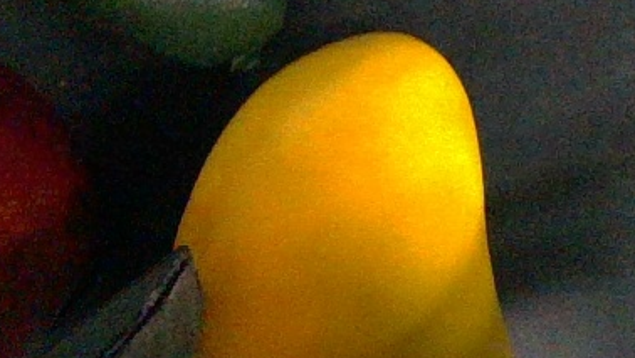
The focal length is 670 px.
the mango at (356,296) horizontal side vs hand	left
